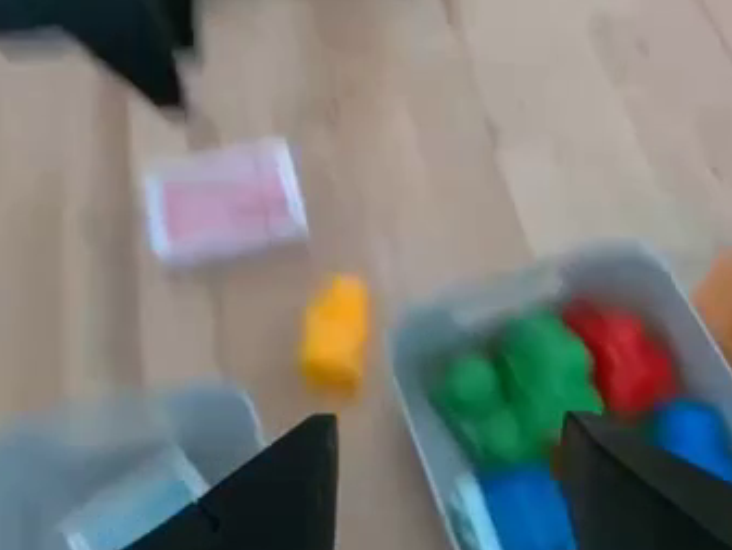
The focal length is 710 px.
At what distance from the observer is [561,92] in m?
0.483

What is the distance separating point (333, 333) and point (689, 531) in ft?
0.995

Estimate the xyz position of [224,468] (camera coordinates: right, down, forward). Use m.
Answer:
(-0.073, 0.101, 0.360)

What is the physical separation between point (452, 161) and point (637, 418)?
0.677ft

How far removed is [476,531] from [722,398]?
0.123 metres

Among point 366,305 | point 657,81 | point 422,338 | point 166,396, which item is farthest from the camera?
point 657,81

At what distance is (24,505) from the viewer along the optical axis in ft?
1.102

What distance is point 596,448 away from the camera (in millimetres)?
89

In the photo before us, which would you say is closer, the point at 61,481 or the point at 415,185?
the point at 61,481

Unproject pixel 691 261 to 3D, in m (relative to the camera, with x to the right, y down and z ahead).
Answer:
(0.193, -0.007, 0.413)

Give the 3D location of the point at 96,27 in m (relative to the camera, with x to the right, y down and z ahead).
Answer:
(-0.090, -0.082, 0.242)

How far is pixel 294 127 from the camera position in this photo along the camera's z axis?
0.478m

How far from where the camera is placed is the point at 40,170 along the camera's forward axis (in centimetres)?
46.9

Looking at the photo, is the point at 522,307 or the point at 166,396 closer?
the point at 166,396

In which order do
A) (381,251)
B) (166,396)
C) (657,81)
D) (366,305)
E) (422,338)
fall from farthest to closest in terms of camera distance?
1. (657,81)
2. (381,251)
3. (366,305)
4. (422,338)
5. (166,396)

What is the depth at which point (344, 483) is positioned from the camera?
1.174ft

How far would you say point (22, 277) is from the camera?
428mm

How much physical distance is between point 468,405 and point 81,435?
181 mm

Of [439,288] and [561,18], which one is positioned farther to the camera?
[561,18]

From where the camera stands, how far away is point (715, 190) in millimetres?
438

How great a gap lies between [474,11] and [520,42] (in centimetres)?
4.4

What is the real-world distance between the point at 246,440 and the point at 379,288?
0.123 meters

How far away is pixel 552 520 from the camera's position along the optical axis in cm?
30.0
